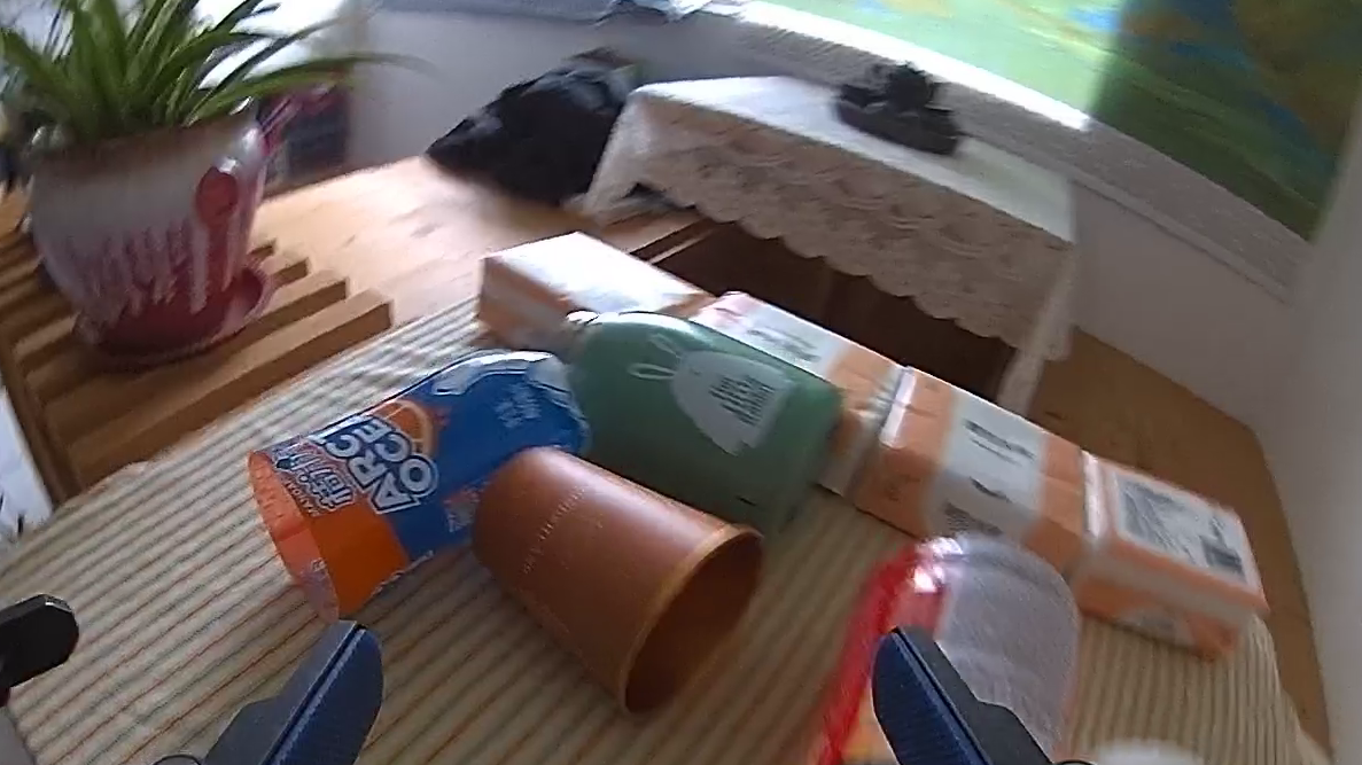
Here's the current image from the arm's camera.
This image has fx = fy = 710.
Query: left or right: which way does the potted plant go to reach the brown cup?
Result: right
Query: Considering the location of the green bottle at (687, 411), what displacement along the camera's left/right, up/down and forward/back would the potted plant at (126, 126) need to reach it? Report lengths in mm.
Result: right: 315, down: 171, back: 33
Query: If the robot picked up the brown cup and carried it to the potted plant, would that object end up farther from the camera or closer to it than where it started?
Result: farther
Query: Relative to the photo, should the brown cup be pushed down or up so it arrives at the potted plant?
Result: up
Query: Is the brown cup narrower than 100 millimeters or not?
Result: Yes.
